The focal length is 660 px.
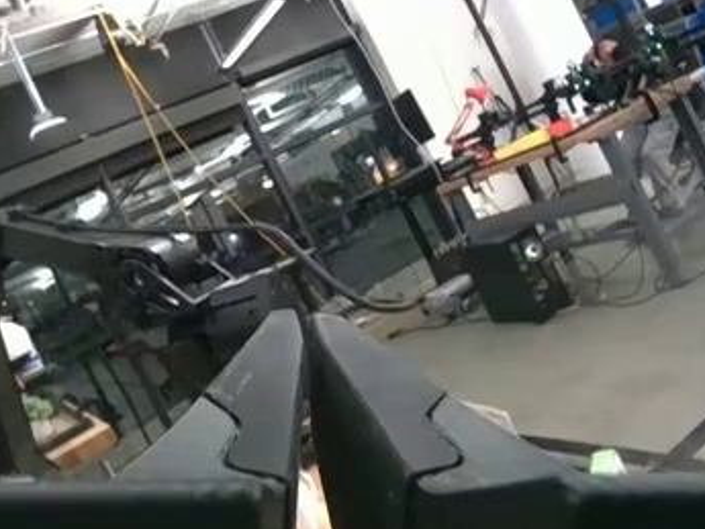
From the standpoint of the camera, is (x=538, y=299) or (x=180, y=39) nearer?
(x=538, y=299)

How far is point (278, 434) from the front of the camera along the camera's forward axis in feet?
0.22

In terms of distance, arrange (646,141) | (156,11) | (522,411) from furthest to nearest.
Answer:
(156,11) > (646,141) > (522,411)

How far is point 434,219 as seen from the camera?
502.8 cm

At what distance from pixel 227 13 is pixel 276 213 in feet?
5.50

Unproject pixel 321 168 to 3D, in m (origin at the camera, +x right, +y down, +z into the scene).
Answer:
(-0.258, -0.769, 5.307)

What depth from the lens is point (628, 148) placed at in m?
3.43

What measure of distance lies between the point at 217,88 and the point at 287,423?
533.1 cm

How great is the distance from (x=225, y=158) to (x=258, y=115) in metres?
0.44

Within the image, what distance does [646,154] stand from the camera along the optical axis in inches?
138.88

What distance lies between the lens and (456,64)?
16.530 feet

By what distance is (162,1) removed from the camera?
15.642 ft

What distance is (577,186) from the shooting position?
3.67m

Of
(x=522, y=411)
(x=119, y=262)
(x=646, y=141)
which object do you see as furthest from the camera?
(x=646, y=141)

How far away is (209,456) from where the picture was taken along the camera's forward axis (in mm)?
62

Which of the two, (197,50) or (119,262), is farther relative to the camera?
(197,50)

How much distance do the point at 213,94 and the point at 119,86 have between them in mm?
727

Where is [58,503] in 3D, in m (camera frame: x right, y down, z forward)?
(-0.015, 0.012, 0.032)

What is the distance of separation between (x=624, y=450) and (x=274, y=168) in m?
3.52

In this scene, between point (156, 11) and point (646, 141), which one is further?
point (156, 11)

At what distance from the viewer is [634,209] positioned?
134.02 inches

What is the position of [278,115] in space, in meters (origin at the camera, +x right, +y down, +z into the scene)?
(-0.594, -1.191, 5.242)

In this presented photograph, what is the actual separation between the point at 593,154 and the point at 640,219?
0.47 metres
